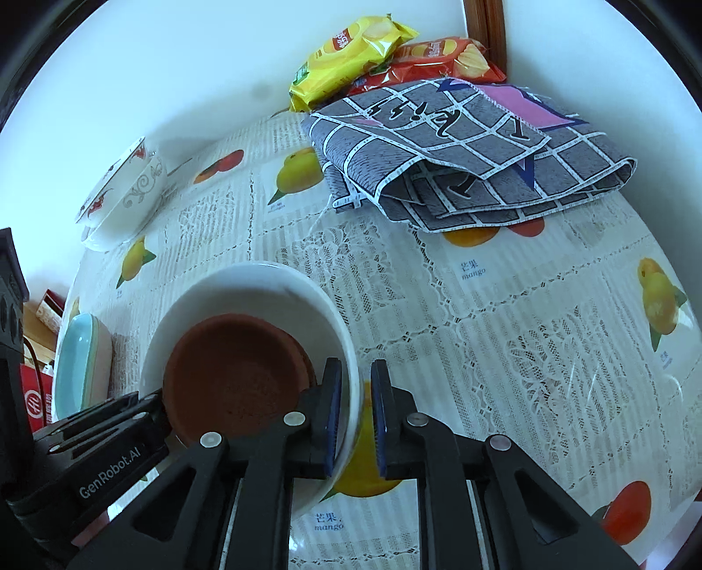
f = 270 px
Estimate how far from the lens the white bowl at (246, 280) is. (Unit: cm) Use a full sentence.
The z-distance from the camera to the white bowl at (246, 280) is 12.8 cm.
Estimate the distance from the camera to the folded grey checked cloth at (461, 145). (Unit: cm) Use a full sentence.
The depth of the folded grey checked cloth at (461, 145) is 17.2 cm.
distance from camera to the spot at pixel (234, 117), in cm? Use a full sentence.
Along the camera's viewing axis, the spot at pixel (234, 117) is 35.3 cm out.
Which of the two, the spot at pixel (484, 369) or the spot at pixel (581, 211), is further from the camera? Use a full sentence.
Between the spot at pixel (484, 369) and the spot at pixel (581, 211), the more distant from the lens is the spot at pixel (581, 211).
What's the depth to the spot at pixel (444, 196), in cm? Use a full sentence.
The image puts the spot at pixel (444, 196) at a depth of 15.7 cm.
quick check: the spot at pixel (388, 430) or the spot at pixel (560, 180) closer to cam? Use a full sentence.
In the depth comparison of the spot at pixel (388, 430) and the spot at pixel (560, 180), the closer one is the spot at pixel (388, 430).
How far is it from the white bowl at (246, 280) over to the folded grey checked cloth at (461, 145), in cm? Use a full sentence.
In the real scene, the white bowl at (246, 280) and the folded grey checked cloth at (461, 145) are separated by 17.9 cm, point to point.
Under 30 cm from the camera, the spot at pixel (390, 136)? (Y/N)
Y.
